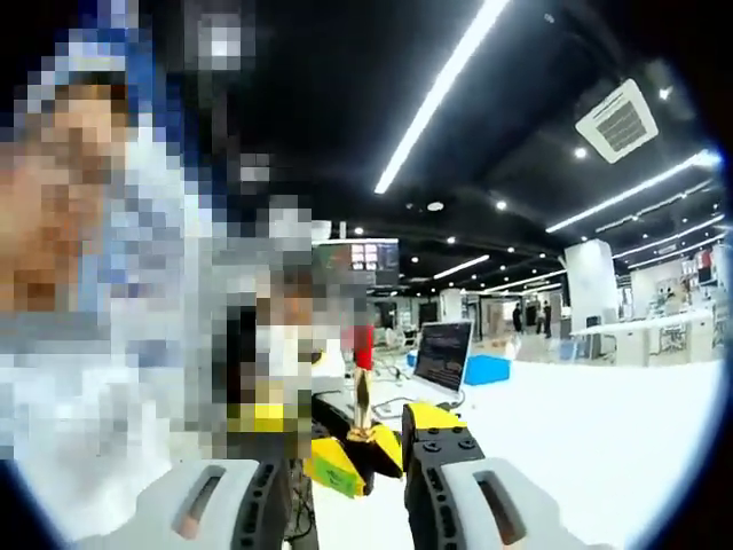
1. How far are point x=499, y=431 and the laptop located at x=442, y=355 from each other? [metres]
Estimated: 0.487 metres.
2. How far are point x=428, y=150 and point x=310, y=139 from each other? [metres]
Estimated: 1.426 metres.
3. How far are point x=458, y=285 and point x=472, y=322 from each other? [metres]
Estimated: 5.262 metres.
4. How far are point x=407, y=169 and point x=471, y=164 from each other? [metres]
Estimated: 0.897 metres.
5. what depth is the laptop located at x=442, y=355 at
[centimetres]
The laptop located at x=442, y=355 sits about 88.2 centimetres away.
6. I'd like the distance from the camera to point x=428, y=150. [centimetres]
It's 254.7 centimetres away.
